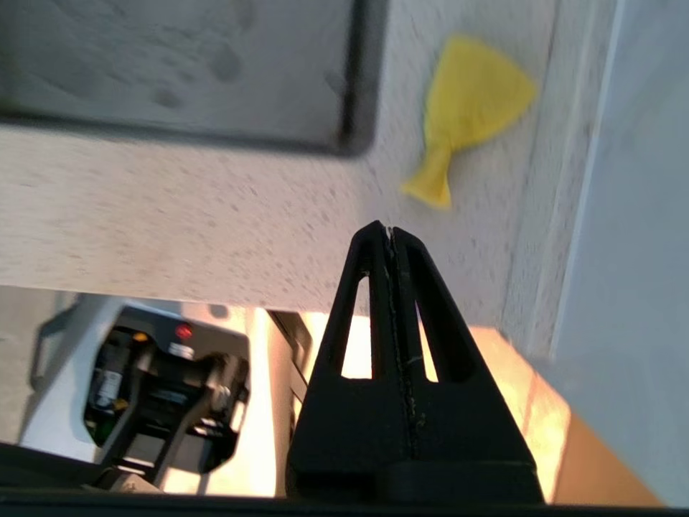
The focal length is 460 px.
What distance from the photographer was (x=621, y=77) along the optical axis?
271mm

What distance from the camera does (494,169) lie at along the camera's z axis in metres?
0.305

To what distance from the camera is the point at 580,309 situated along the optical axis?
0.283m

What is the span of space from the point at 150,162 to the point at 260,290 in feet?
0.358

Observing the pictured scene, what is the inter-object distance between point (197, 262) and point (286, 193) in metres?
0.075

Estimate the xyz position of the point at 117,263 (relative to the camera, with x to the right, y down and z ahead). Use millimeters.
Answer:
(-150, 4, 305)

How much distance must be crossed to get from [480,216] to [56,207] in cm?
27.8

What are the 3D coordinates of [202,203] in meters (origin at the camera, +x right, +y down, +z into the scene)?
(-0.093, -0.036, 0.303)

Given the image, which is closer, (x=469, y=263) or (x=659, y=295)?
(x=659, y=295)

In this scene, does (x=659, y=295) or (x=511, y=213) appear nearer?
(x=659, y=295)

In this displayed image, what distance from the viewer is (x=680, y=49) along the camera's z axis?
228 mm

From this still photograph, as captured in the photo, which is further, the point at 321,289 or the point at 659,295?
the point at 321,289

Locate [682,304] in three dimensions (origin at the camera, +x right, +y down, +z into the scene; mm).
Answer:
(151, 20, 206)

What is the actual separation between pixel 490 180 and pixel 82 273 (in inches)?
10.89

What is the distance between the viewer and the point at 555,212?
11.71 inches

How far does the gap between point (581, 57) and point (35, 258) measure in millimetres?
371

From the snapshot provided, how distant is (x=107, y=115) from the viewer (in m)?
0.305

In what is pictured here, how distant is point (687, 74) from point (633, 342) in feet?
0.437

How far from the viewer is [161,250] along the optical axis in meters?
0.307

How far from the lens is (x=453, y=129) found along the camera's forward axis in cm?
29.7

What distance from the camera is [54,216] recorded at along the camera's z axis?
0.299 meters
